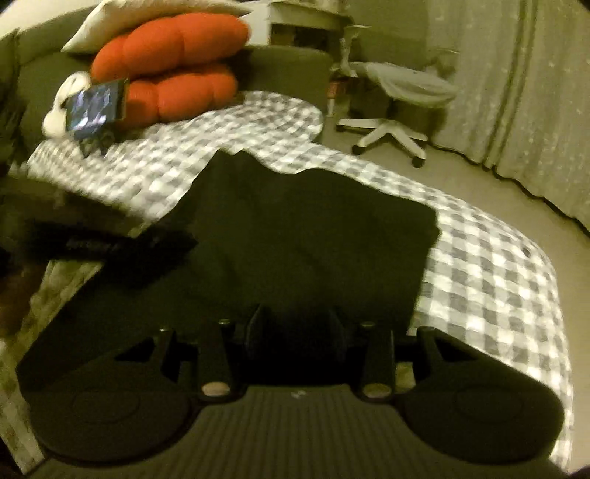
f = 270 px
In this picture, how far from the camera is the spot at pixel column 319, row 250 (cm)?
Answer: Its depth is about 20.6 cm.
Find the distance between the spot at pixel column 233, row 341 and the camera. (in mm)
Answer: The camera is 80 mm from the spot at pixel column 233, row 341.
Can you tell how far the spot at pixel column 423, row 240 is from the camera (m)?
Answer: Maybe 0.216 m.
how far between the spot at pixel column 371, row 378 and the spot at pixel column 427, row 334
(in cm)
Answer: Around 3.2 cm.
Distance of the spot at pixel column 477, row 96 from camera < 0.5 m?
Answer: no
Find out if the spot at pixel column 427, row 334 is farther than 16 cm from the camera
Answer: no
